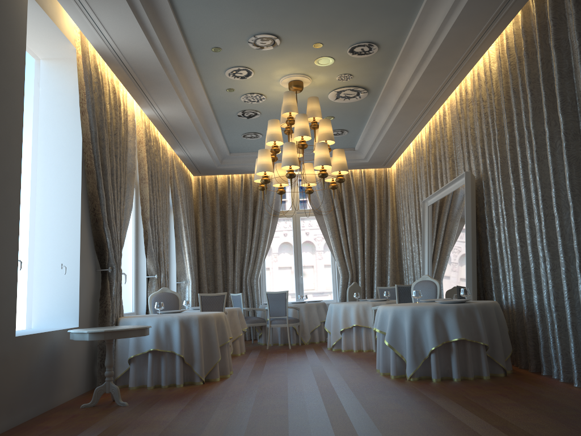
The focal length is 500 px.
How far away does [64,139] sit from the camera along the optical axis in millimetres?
6112

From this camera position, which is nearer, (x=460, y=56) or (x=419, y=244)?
(x=460, y=56)

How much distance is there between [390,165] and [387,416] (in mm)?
8927

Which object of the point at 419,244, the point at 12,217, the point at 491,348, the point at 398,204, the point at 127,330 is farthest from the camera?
the point at 398,204

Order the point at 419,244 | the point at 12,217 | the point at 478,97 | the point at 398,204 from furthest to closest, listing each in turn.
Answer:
the point at 398,204
the point at 419,244
the point at 478,97
the point at 12,217

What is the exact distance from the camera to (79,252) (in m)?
5.91

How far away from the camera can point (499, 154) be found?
6581mm

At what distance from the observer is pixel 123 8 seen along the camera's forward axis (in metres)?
5.26

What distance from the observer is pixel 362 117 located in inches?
381

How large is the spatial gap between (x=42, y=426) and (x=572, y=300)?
5079 mm

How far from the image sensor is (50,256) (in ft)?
19.3

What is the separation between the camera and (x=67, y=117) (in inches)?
242

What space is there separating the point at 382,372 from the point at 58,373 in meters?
3.66

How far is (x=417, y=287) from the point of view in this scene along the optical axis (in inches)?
300

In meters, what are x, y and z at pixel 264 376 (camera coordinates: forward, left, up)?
(6.45, 0.33, -2.03)

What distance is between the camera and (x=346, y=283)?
39.8 ft

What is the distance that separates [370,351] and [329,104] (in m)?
4.36

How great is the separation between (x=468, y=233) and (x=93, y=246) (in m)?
4.97

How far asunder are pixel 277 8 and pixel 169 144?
15.6 ft

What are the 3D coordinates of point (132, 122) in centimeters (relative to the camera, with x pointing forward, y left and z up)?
(792, 249, 150)

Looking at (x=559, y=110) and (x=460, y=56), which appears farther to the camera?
(x=460, y=56)

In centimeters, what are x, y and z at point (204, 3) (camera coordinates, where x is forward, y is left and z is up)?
(569, 97, 243)

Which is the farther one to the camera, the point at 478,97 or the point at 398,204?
the point at 398,204
